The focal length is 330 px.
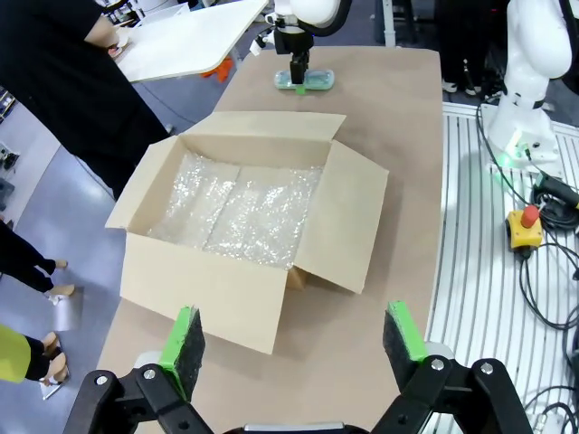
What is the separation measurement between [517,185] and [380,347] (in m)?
0.56

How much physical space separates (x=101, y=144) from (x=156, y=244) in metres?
0.62

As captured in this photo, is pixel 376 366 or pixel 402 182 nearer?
pixel 376 366

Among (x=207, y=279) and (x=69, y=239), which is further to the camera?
(x=69, y=239)

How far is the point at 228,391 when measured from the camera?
0.49 meters

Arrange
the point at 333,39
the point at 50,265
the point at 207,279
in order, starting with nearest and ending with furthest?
the point at 207,279 → the point at 50,265 → the point at 333,39

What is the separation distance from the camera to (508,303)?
1.866 feet

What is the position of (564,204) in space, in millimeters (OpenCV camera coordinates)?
(687, -43, 614)

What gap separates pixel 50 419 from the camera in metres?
1.41

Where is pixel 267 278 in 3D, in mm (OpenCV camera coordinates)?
(-32, 83, 479)

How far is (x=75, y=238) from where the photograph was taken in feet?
6.87

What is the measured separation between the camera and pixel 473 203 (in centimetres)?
70.3

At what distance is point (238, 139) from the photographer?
0.65 m

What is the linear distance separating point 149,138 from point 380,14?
201.6 centimetres

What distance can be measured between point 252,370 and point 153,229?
36.2cm

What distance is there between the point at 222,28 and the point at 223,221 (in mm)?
970

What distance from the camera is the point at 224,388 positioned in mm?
498

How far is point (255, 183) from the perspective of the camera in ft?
2.22

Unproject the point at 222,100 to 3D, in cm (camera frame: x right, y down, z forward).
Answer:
(-19.0, -34.4, 87.6)

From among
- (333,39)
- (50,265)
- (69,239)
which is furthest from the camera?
(333,39)

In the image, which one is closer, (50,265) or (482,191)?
(482,191)

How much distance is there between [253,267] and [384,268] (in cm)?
22.1

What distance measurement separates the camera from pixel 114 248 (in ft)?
6.31
